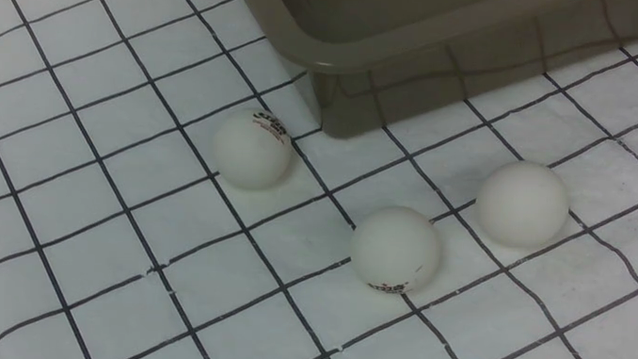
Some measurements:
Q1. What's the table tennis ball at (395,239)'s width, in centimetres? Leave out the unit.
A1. 4.0

